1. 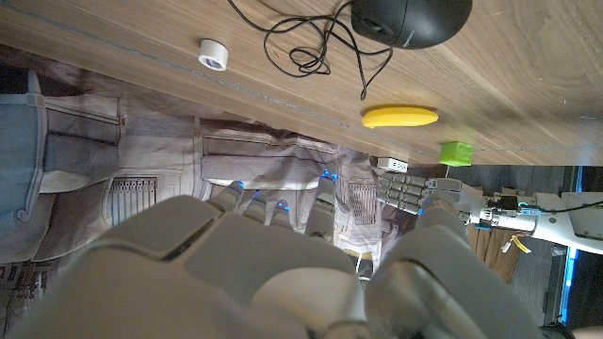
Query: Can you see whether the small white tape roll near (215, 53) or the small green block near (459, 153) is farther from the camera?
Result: small green block
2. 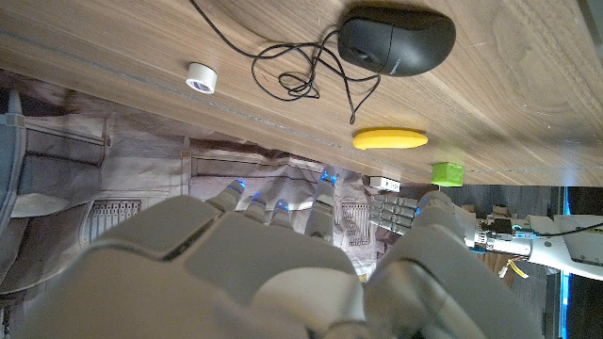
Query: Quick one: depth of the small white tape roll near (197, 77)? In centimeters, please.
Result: 31.4
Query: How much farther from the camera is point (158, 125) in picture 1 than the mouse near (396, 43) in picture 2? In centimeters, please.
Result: 42.4
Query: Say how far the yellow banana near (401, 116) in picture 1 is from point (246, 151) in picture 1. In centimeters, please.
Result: 50.1
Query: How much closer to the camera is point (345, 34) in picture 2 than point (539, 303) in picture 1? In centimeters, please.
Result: 125.7
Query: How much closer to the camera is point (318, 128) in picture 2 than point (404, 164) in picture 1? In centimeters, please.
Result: 55.2
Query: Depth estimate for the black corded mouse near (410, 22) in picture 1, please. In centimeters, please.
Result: 18.8
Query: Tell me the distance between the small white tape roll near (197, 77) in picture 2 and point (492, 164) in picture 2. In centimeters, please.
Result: 69.6
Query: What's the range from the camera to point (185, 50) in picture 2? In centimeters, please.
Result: 29.0
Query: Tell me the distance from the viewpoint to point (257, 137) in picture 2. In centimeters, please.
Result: 68.4
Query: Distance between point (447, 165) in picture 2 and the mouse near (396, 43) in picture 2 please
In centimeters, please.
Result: 53.1
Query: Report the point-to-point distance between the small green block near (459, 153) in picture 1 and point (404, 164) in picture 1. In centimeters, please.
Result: 46.8
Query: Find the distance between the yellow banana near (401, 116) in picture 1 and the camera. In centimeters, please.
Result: 42.2
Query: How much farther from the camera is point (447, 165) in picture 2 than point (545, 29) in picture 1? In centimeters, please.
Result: 39.1
